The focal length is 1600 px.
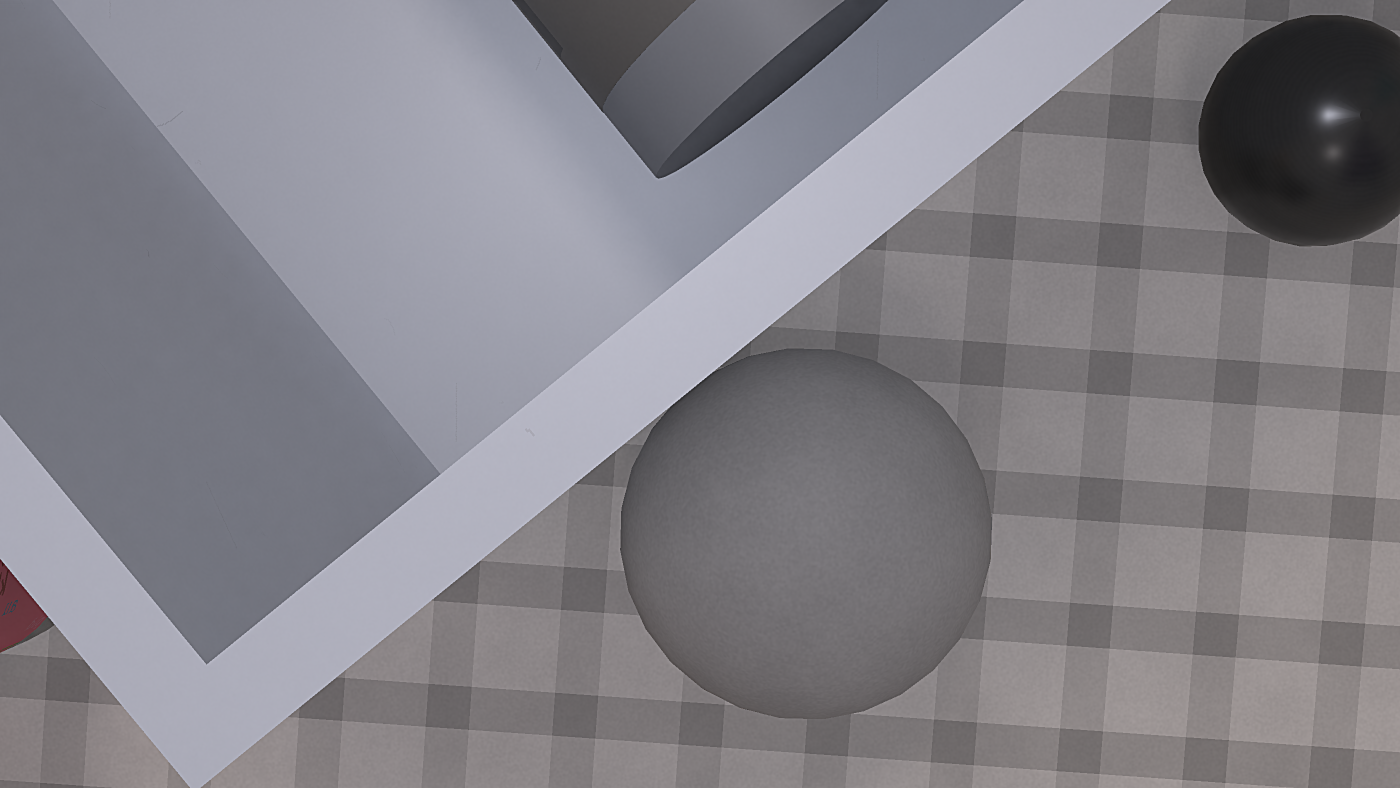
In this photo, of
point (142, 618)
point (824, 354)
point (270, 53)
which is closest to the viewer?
point (142, 618)

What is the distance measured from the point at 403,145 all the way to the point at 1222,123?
15.6 cm

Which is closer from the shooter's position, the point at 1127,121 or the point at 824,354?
the point at 824,354

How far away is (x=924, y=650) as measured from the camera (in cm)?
26.8

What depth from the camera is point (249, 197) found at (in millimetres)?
317

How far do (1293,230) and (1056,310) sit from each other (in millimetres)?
49

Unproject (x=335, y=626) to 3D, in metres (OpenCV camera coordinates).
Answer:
(-0.035, 0.022, 0.152)

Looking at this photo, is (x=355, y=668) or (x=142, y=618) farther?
(x=355, y=668)

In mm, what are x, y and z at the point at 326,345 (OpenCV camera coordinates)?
(-72, -9, 310)

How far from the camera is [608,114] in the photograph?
0.28 m

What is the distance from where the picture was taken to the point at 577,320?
1.043 ft

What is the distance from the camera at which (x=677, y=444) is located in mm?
271

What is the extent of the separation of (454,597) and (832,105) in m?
0.12

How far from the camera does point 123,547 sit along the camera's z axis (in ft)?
0.51

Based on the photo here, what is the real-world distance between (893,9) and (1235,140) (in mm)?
71

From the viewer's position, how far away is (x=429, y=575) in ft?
0.50

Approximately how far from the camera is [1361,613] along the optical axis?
324 mm

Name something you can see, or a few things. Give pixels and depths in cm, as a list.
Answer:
- ball [806,533]: 25.6 cm
